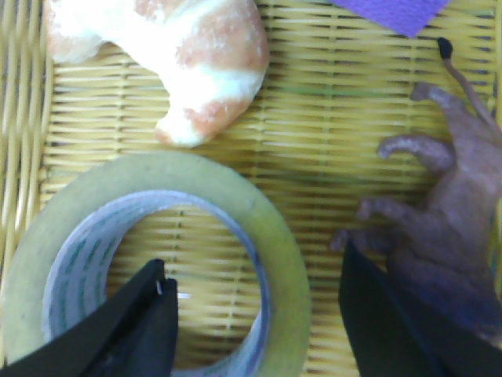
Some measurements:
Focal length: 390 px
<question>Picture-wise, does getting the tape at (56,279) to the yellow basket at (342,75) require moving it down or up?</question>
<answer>Up</answer>
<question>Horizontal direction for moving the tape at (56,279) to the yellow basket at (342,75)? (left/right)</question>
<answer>Right</answer>
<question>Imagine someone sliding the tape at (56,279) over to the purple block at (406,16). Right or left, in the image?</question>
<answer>Right</answer>
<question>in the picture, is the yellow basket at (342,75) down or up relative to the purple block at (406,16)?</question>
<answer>Down</answer>
